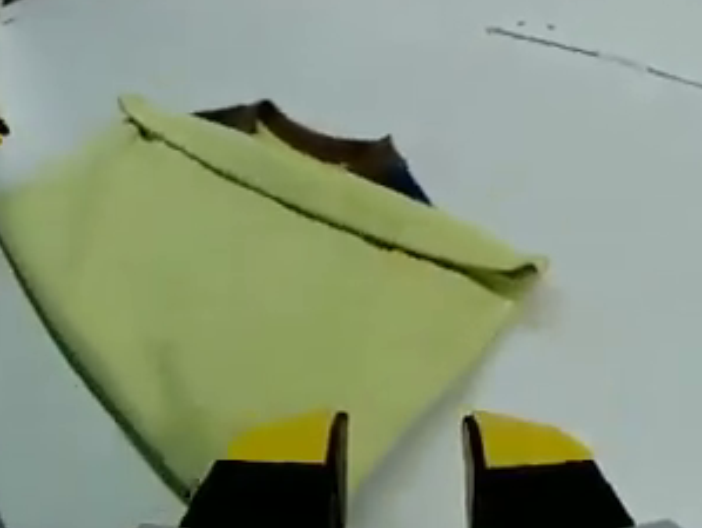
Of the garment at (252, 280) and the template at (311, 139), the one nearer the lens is the garment.
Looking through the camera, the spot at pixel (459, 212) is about 27.6 cm away.
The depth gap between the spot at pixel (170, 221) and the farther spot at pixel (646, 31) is 15.7 cm.
